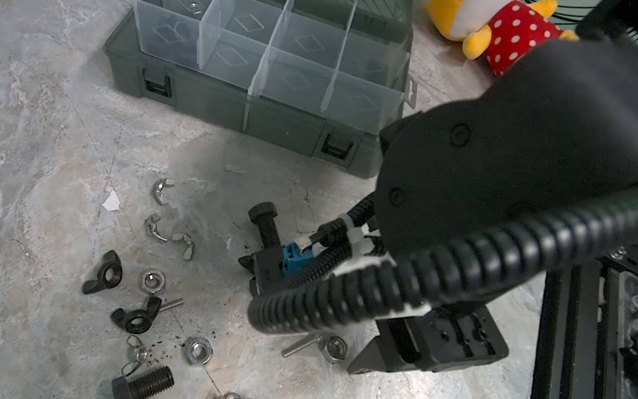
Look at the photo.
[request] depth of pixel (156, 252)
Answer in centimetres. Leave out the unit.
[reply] 29.8
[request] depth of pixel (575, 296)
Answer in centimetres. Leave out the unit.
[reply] 40.4
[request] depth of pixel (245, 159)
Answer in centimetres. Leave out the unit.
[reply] 37.9
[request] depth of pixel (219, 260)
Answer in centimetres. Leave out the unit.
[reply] 31.1
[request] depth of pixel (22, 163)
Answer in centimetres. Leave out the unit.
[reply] 30.4
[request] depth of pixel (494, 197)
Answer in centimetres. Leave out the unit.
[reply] 12.4
